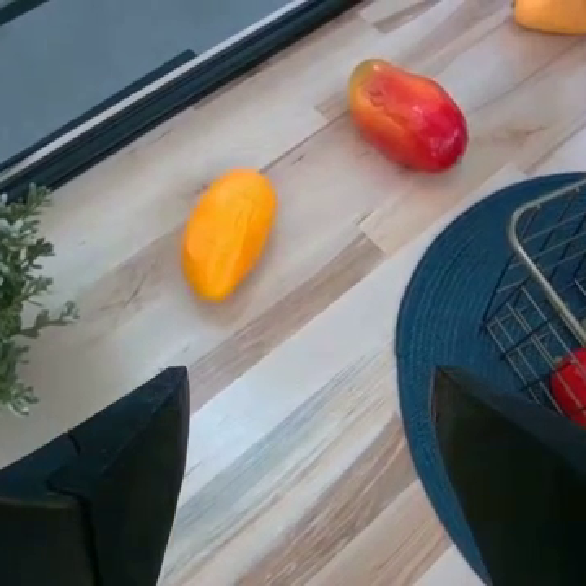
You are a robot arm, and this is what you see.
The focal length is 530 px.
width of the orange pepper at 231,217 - 57mm.
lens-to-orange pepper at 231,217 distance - 382mm.
